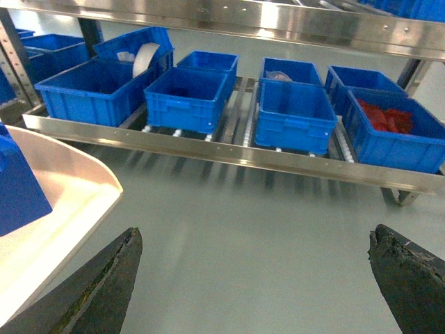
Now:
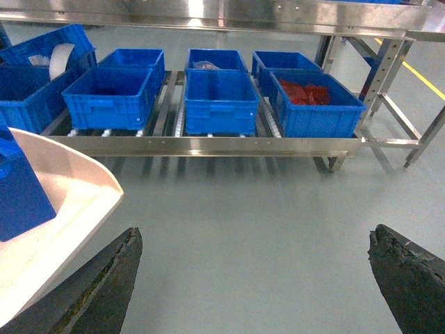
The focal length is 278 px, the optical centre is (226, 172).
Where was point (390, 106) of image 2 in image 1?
out of view
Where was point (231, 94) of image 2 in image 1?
[302, 109]
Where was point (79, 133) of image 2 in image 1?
[152, 129]
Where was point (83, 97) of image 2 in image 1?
[162, 96]
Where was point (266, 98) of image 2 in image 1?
[339, 117]
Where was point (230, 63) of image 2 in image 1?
[305, 76]
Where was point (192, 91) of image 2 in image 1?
[266, 102]
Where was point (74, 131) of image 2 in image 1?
[148, 127]
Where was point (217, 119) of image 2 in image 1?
[289, 134]
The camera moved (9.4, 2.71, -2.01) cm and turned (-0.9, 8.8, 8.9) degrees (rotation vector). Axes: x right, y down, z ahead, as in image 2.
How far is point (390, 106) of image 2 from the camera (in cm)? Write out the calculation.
In image 1: out of view, so can't triangulate
Depth by eye ≈ 180.1 cm
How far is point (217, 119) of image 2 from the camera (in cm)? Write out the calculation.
In image 1: (289, 134)
Lens distortion: small
Without the rotation = (289, 134) rotated by (0.9, -8.8, -8.9) degrees = (239, 125)
Parallax in x = 239 - 217 = 22 px
Pixels from centre = 239 - 226 = 13 px
Depth = (focal length · move right - pixels from centre · move ahead) / parallax = (278 · 9.4 - 13 · (-2.01)) / 22 = (2613.2 - (-26.13)) / 22 = 2639.33 / 22 = 120.0 cm
